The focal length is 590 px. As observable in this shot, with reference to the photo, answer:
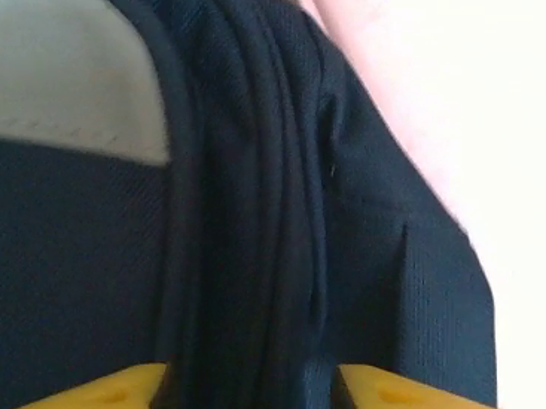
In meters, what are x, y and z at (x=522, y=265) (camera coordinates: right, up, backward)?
(0.054, -0.013, -0.131)

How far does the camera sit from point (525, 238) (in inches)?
5.16

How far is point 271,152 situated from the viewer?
0.109 m

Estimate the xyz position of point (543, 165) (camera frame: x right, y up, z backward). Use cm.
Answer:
(6.0, 0.9, -13.2)

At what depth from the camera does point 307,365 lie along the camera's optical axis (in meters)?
0.111

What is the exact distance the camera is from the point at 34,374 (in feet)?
0.344

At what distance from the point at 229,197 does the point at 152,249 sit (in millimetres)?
17

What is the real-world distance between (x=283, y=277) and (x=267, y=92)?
0.035 metres

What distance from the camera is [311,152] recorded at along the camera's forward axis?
11.3cm

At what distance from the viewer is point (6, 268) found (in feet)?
0.346

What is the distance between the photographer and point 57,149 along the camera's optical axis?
0.359 ft

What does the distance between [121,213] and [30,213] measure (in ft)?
0.055

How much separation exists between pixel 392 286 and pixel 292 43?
51mm

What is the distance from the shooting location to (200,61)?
4.58 inches

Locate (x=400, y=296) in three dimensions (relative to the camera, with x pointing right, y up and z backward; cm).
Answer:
(2.4, -1.7, -11.2)

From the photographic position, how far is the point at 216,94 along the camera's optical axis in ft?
0.377

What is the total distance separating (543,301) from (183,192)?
0.268 feet

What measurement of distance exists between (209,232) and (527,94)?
78 mm
